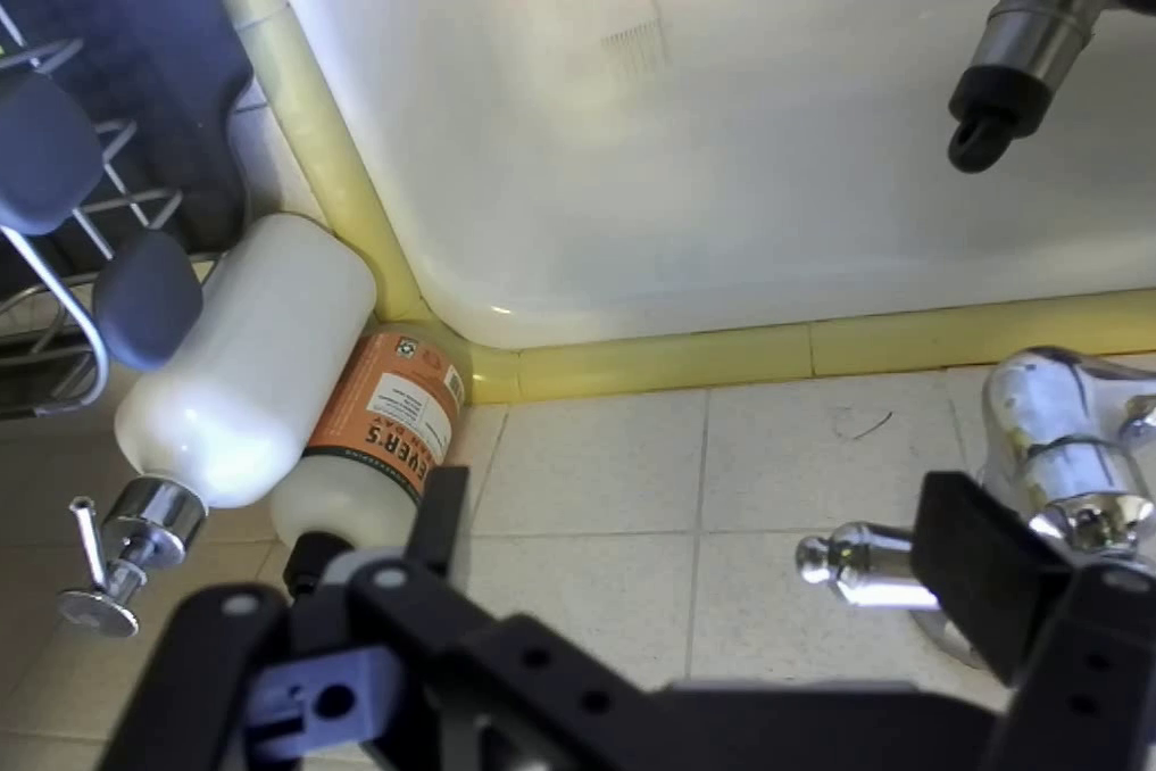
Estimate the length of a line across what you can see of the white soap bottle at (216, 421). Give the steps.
Actual size ~ 19.8 cm
Opposite edges: (76, 621), (341, 243)
Size in the image = sqrt((341 - 76)**2 + (621 - 243)**2) = 462 px
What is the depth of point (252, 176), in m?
0.386
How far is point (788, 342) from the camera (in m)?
0.411
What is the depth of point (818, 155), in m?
0.446
